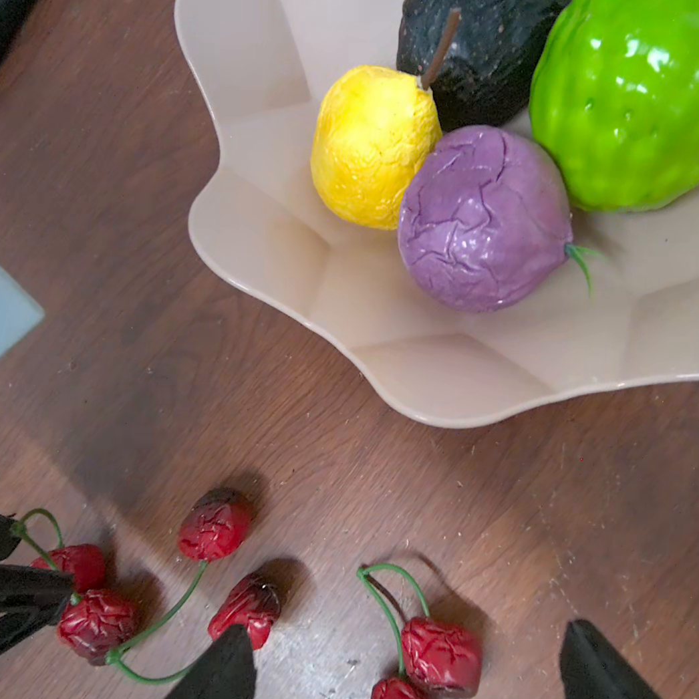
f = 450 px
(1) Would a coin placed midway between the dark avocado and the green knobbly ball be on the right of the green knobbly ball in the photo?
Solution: no
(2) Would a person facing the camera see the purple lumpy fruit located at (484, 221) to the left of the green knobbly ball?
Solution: no
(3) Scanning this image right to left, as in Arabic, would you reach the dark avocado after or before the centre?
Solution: before
